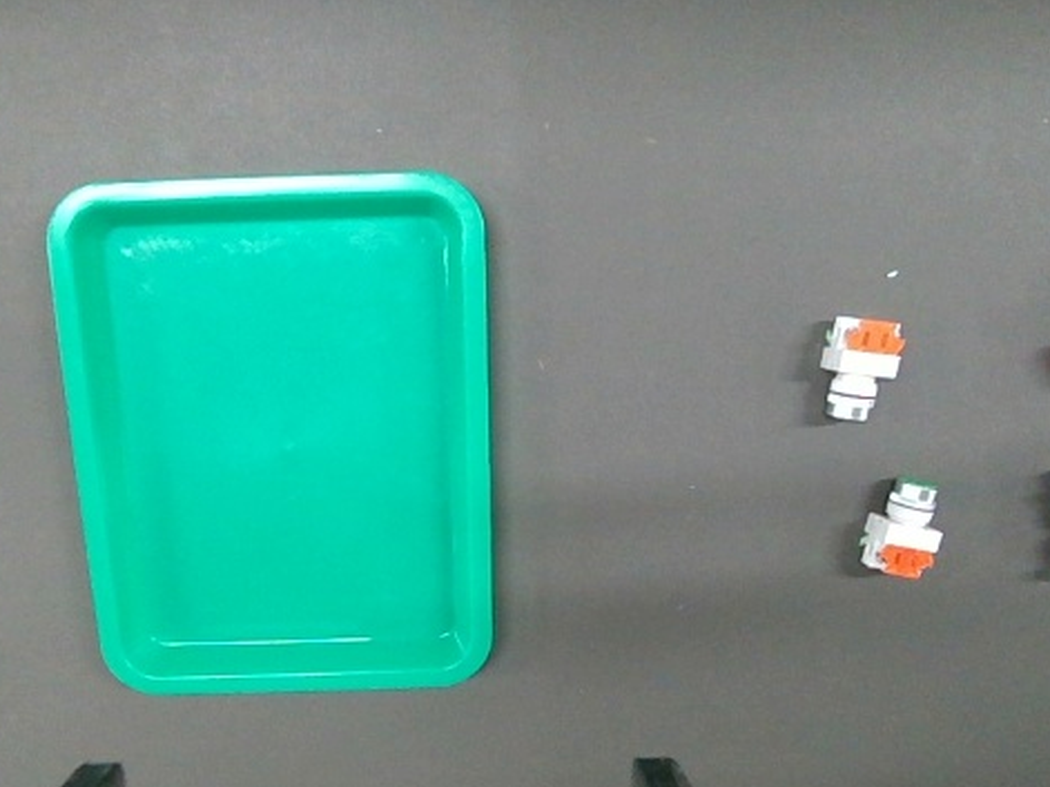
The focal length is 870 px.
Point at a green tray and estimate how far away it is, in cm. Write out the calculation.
Location: (275, 348)
Opposite edges: (264, 179), (282, 690)
Span in the image = √((282 − 264)² + (690 − 179)²) = 511 px
Physical span ≈ 33.1 cm
Depth = focal length × physical span ÷ span in the image = 870 × 33.1 ÷ 511 = 56.4 cm
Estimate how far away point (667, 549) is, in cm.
59.5
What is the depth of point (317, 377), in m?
0.565
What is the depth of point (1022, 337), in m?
0.560
